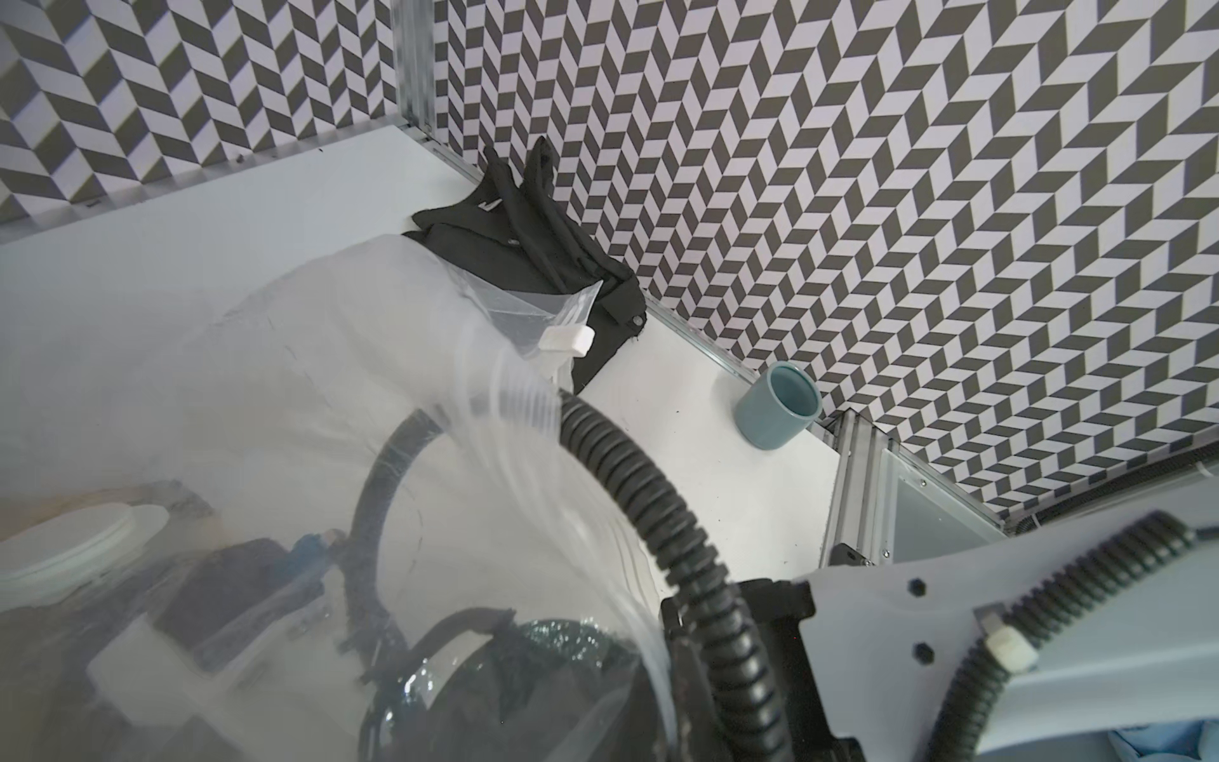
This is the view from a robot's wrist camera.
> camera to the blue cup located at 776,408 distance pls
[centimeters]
~45.5 cm
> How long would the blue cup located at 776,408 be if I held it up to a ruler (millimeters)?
~98 mm
